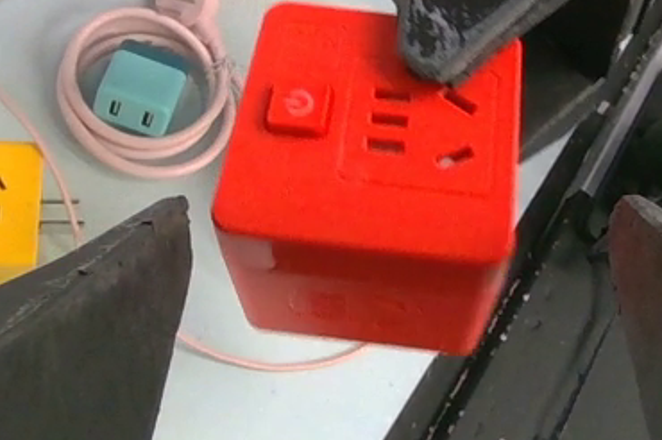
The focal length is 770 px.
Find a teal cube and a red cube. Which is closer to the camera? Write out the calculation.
Teal cube: pixel (140, 93), depth ≈ 41.7 cm
Red cube: pixel (365, 192), depth ≈ 15.0 cm
Depths: 15.0 < 41.7
Closer to the camera: red cube
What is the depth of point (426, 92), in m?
0.163
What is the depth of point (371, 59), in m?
0.168
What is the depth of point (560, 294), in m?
0.508
